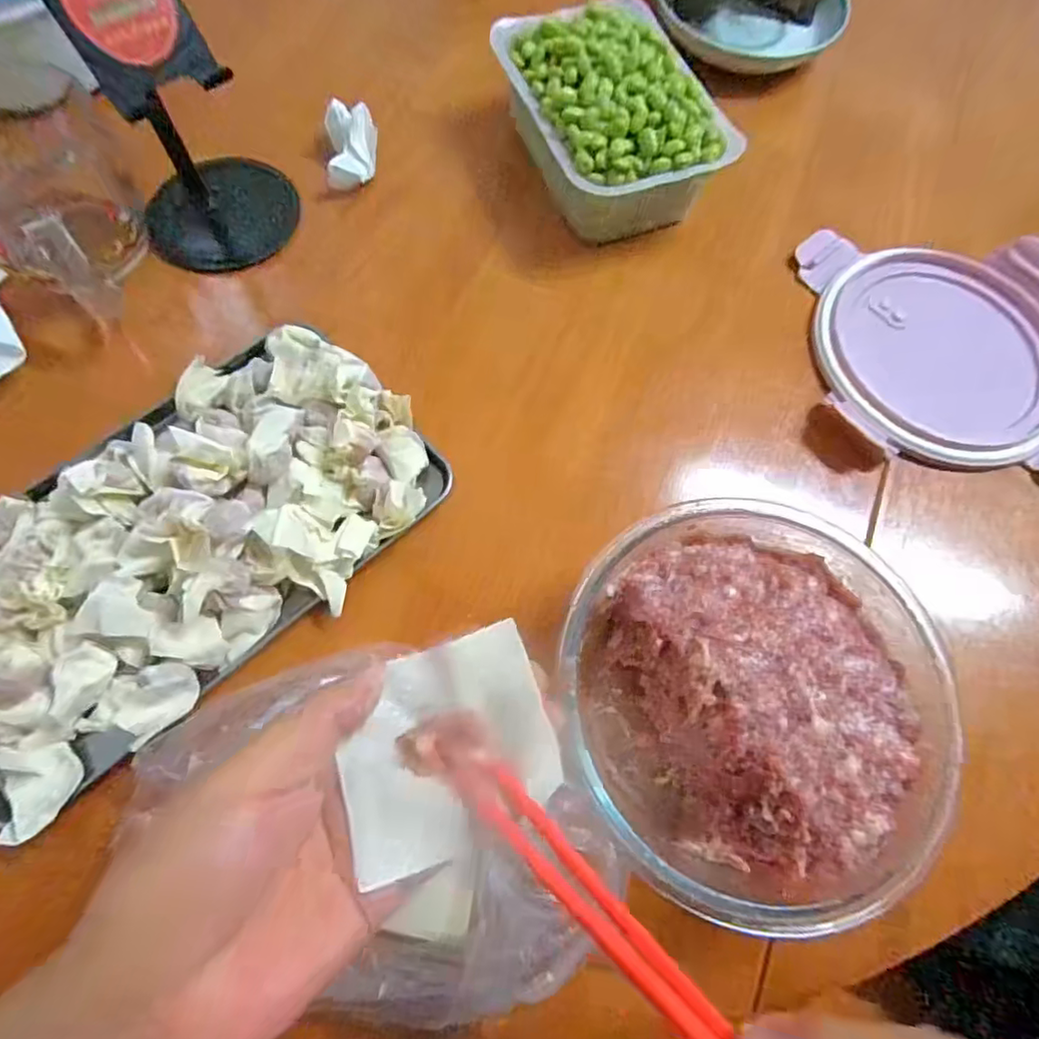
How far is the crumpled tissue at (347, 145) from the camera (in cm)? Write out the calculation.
Edges: (338, 99), (338, 191)
Actual size ≈ 6.3 cm
Size in the image = 191 - 99 = 92 px
Focal length ≈ 590 px
Depth = focal length · actual size / size in the image = 590 · 6.3 / 92 = 40.4 cm
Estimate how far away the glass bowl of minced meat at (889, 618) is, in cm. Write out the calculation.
Edges: (758, 499), (758, 937)
Actual size ≈ 19.9 cm
Size in the image = 937 - 499 = 438 px
Depth = focal length · actual size / size in the image = 590 · 19.9 / 438 = 26.8 cm
